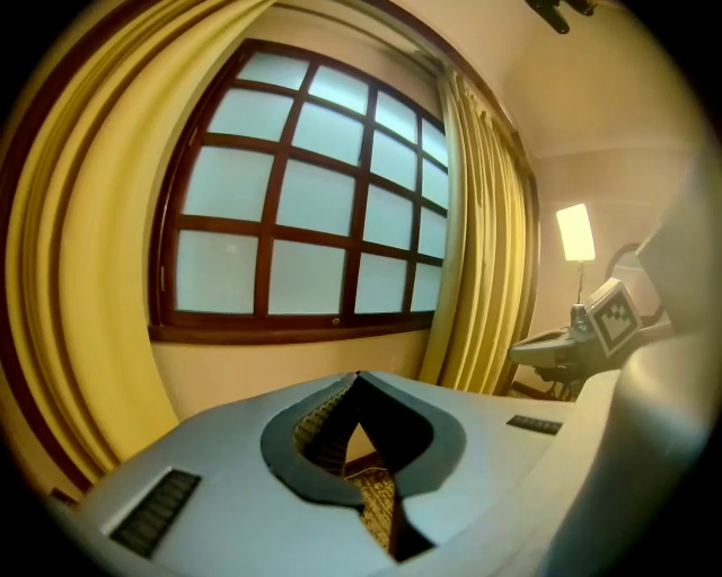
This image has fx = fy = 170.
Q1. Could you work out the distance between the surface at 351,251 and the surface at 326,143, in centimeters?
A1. 38.9

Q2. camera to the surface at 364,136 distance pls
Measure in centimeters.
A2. 52.9

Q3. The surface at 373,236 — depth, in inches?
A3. 23.8

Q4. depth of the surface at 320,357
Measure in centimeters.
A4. 54.2

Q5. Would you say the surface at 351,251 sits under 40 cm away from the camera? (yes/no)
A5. No

